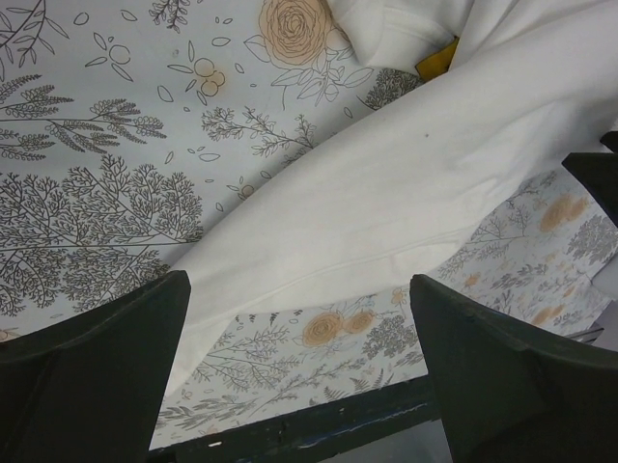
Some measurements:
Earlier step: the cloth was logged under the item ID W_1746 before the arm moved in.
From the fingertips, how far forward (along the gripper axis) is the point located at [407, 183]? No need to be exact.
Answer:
about 10 centimetres
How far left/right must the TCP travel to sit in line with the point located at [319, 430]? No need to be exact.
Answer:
right by 2 centimetres
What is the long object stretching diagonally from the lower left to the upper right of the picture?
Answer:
It is a pale, off-white piece of fabric.
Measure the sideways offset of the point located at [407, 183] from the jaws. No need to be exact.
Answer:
right by 7 centimetres
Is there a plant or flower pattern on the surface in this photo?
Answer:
Yes, the surface is printed with flowers, leaves and branches.
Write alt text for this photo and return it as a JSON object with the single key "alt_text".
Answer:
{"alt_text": "A pale piece of fabric lies across a surface with a botanical print, with dark gripper fingers at the lower edges of the view."}
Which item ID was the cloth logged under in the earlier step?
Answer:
The cloth was logged under the item ID W_1746.
